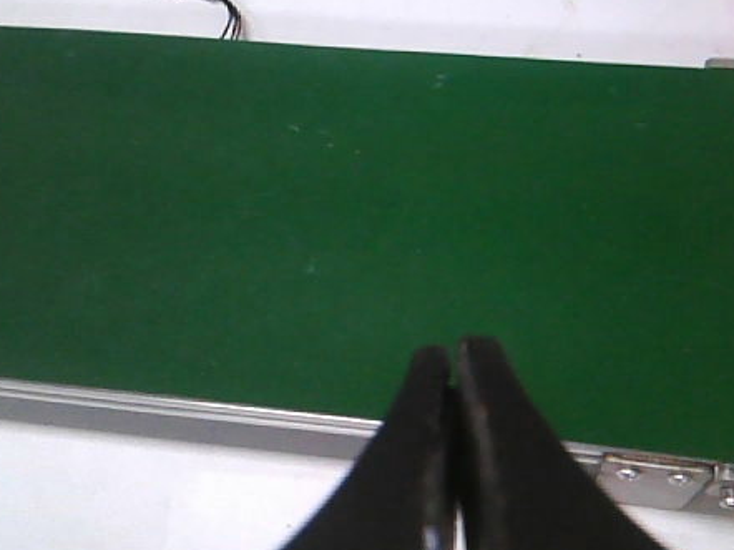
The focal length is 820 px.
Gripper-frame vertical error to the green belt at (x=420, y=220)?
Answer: 1.7 inches down.
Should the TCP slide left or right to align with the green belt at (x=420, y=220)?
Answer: Left.
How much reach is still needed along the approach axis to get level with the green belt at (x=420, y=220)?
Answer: 6.7 inches.
